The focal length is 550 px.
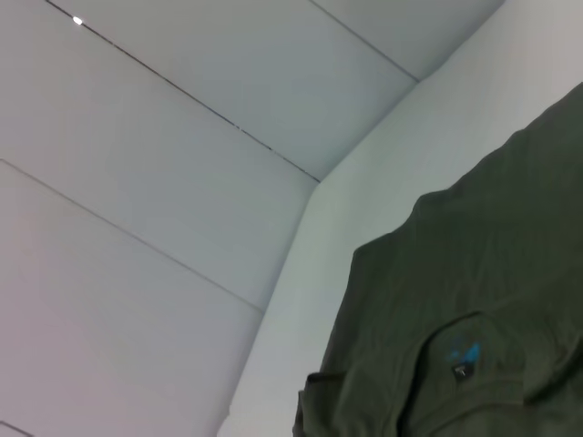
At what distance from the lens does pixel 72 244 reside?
3.318ft

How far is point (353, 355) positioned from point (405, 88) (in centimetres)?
62.5

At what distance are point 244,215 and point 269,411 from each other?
516 millimetres

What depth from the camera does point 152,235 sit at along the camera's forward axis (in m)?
1.091

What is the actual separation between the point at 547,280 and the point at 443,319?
119 mm

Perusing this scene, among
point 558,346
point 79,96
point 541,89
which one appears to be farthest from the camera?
point 79,96

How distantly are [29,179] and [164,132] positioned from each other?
0.975 feet

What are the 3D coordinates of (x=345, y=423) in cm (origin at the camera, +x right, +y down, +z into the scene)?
(5.0, 21.1, 57.6)

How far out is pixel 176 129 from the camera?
1232 millimetres

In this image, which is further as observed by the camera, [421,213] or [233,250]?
[233,250]

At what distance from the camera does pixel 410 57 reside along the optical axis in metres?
1.035

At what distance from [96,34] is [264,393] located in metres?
0.868

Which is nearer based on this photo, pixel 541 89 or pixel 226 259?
pixel 541 89

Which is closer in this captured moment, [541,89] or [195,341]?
[541,89]

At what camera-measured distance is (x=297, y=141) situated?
1.275m

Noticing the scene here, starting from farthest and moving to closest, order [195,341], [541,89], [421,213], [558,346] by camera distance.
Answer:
[195,341] > [421,213] > [541,89] > [558,346]

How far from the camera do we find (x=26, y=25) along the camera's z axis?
1.168 meters

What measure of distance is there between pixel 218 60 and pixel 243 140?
0.695 ft

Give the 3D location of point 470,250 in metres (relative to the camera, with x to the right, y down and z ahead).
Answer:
(0.173, 0.030, 0.552)

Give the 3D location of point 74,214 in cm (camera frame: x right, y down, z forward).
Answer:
(-41.6, -1.2, 103.9)

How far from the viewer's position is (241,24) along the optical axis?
42.64 inches

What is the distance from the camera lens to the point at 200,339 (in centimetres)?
103.7

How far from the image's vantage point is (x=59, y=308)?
37.43 inches
